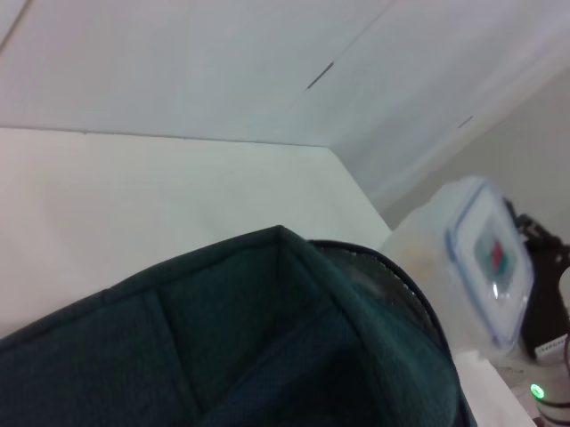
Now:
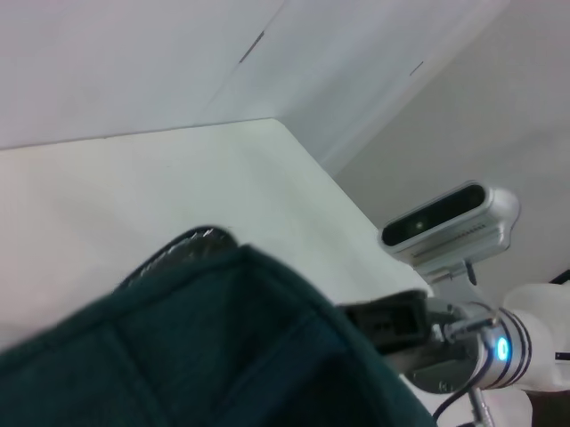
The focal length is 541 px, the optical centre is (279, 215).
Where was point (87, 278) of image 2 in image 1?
[159, 253]
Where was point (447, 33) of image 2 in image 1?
[499, 91]
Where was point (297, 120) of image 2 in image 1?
[349, 154]
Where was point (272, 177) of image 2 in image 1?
[322, 198]
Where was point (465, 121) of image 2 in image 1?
[509, 179]
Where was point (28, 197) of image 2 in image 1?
[117, 176]
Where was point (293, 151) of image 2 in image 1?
[343, 179]
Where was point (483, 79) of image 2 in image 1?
[530, 141]
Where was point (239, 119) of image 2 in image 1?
[297, 143]
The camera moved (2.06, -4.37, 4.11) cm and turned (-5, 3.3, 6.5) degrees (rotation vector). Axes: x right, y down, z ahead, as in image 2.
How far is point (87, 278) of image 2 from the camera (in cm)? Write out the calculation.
Match in image 1: (159, 253)
Lens distortion: small
Corrected for the turn = (159, 253) rotated by (5, -3.3, -6.5) degrees = (129, 221)
Disparity in y = 221 - 278 = -57 px
Pixels from centre = 221 - 215 = 6 px
Depth = (focal length * move down - pixels from centre * move ahead) / disparity = (541 * (-4.37) - 6 * 4.11) / (-57) = (-2364.17 - 24.66) / (-57) = -2388.83 / (-57) = 41.9 cm
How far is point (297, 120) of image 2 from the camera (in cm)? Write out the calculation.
Match in image 1: (349, 154)
Lens distortion: small
Corrected for the turn = (349, 154) rotated by (5, -3.3, -6.5) degrees = (308, 100)
Disparity in y = 100 - 120 = -20 px
Pixels from centre = 100 - 215 = -115 px
Depth = (focal length * move down - pixels from centre * move ahead) / disparity = (541 * (-4.37) - (-115) * 4.11) / (-20) = (-2364.17 - (-472.65)) / (-20) = -1891.52 / (-20) = 94.6 cm
